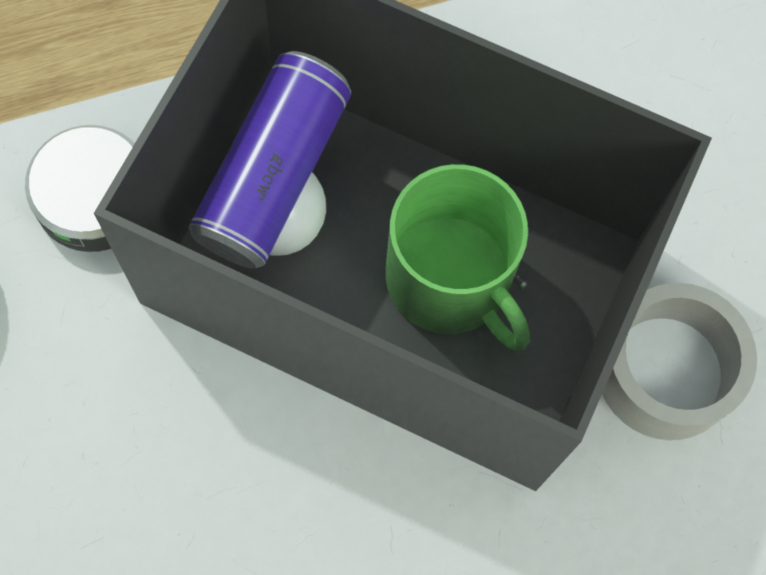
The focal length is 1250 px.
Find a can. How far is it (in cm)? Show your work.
Location: (270, 160)
Edges: (235, 139), (308, 177)
Apparent span = √((308 − 235)² + (177 − 139)²) = 82 px
True span ≈ 5.1 cm
Distance = focal length × true span / apparent span = 1250 × 5.1 / 82 = 77.7 cm
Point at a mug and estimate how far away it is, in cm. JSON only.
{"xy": [458, 251], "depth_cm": 87.5}
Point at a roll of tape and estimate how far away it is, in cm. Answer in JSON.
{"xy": [726, 348], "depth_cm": 84.7}
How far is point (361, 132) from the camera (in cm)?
91.1
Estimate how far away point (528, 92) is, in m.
0.772
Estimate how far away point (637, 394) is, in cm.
80.9
